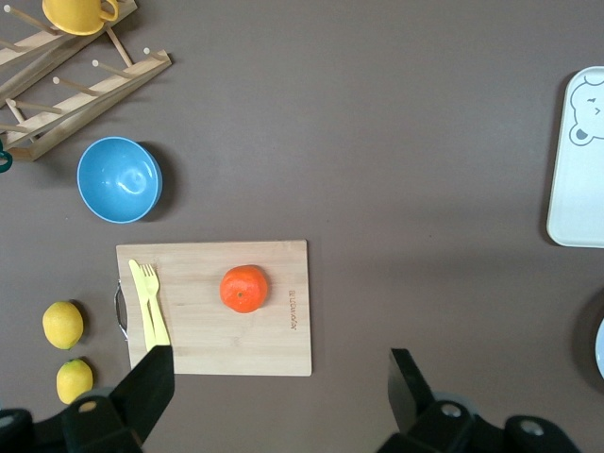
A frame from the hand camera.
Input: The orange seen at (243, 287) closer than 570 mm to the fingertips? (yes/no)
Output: yes
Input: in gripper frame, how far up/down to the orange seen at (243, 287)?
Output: 59 mm down
